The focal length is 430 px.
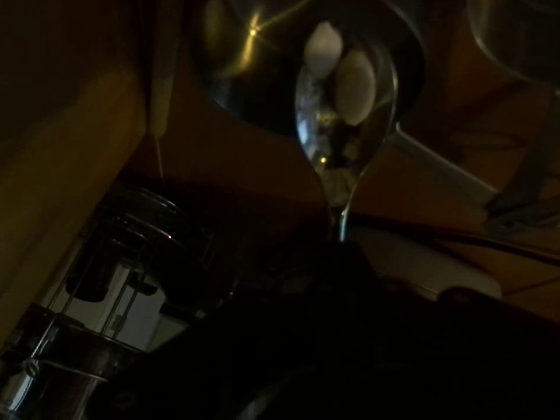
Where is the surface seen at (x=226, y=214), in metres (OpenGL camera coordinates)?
(-0.052, -0.005, -0.406)

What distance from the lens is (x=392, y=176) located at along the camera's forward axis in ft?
0.89

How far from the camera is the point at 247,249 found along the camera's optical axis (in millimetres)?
474

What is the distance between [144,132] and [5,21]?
17.0cm

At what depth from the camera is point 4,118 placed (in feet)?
0.49

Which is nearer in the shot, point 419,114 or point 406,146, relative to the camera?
point 406,146

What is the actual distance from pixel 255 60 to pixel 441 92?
0.283 feet

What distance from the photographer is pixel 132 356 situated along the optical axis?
0.35m

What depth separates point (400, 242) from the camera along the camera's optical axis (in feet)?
1.03

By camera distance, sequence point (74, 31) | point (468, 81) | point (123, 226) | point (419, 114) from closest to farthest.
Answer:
point (74, 31), point (468, 81), point (419, 114), point (123, 226)

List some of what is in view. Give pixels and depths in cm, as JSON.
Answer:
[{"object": "metal spoon", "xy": [314, 137], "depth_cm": 15.0}, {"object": "shiny metal cup", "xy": [239, 88], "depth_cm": 18.2}]

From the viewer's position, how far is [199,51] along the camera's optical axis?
15.9 centimetres

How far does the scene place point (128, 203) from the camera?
0.39 m

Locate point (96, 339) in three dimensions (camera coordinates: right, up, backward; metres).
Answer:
(-0.147, -0.104, -0.335)

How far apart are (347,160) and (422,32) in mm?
45

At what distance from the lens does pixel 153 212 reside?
39.1cm

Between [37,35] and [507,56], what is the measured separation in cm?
15.8

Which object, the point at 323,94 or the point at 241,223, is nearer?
the point at 323,94
